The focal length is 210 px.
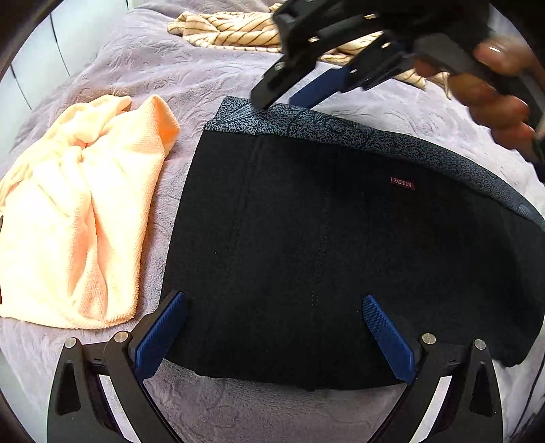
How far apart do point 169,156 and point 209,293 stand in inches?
4.43

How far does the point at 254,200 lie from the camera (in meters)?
0.13

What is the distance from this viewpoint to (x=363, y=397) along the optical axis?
9.2 cm

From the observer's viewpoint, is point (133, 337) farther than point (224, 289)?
No

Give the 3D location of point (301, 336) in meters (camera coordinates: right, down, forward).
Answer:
(0.015, 0.055, 0.103)

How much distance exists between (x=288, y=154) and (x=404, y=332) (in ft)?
0.41

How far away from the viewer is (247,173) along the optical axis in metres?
0.13

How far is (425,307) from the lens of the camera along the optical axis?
0.337ft

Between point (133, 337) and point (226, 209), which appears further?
point (226, 209)

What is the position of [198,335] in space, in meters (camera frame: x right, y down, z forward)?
(-0.042, 0.057, 0.103)

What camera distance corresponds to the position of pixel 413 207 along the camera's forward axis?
0.12 meters

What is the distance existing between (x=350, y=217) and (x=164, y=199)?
12.5 centimetres

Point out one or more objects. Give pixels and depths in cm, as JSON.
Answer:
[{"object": "pants", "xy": [341, 256], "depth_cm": 11.6}]

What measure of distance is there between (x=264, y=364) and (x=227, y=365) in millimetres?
21

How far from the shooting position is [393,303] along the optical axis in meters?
0.10

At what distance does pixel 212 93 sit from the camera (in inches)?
6.78

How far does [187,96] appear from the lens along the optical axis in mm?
171
